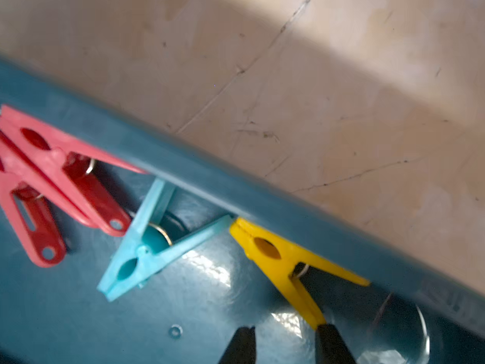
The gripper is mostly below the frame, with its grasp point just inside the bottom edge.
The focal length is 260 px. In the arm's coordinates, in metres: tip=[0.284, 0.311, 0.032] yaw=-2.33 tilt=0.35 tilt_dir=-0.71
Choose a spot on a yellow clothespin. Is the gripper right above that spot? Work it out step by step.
Yellow clothespin: pixel (286, 264)
Going straight down, the gripper lands at: (283, 317)
Error right in the image ~ 0.001 m
Error up in the image ~ 0.028 m
Image right, in the arm's axes = (cos(yaw), sin(yaw)) = (cos(-2.33), sin(-2.33)) = (-0.688, -0.725)
Image up, in the arm's axes = (-sin(yaw), cos(yaw)) = (0.725, -0.688)
Move = error right * image right + error up * image up = 0.001 * (-0.688, -0.725) + 0.028 * (0.725, -0.688) = (0.020, -0.020) m
Target = tip + move = (0.284, 0.311) + (0.020, -0.020) = (0.304, 0.291) m
Length of the move = sqrt(0.020**2 + (-0.020)**2) = 0.028 m
Lined up (within 0.02 m)? 0.028 >= 0.02, so no
